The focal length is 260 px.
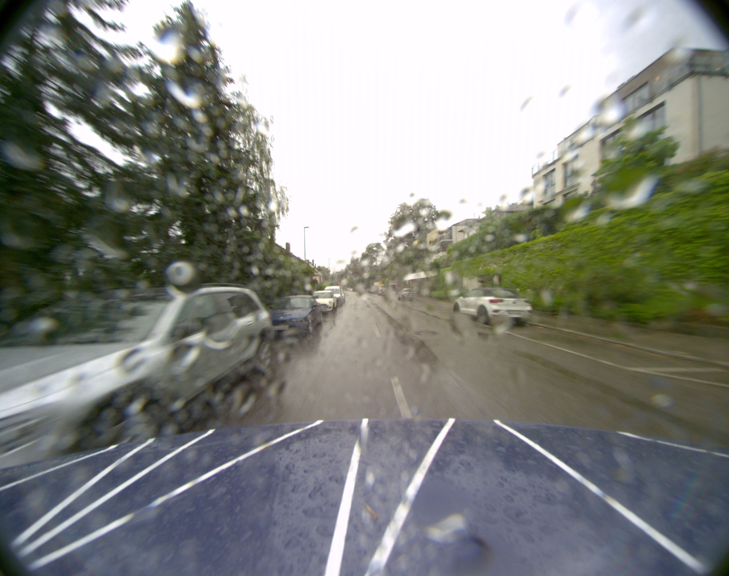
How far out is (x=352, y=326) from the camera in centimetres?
1096

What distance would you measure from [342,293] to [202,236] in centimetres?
1380

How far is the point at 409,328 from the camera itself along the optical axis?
32.7 feet

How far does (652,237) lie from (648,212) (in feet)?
3.34

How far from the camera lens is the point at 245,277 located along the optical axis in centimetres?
1270

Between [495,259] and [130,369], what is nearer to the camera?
[130,369]

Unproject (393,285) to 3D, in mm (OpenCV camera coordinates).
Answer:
(6889, -1256, 65275)

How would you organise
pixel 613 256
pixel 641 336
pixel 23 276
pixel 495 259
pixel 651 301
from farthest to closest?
pixel 495 259
pixel 613 256
pixel 651 301
pixel 641 336
pixel 23 276

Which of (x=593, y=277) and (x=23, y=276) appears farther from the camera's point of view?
(x=593, y=277)

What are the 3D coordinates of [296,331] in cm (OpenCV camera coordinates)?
(-220, 129, 810)

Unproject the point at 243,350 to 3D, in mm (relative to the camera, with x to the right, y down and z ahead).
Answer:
(-1926, 929, 4023)

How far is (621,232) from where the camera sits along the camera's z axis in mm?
10325

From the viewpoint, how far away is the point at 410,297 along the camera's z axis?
95.0 feet

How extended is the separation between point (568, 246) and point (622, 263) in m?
3.00

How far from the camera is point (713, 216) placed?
7.64 metres

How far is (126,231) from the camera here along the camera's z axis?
575 centimetres

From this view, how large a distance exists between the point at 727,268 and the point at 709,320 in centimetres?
236

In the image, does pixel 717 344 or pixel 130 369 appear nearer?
pixel 130 369

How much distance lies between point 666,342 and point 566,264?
7455mm

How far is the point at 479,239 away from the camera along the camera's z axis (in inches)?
898

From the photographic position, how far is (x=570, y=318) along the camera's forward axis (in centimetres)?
1157

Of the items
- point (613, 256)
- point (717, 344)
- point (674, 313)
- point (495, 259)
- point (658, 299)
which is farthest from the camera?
point (495, 259)

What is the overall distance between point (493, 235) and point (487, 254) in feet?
5.27
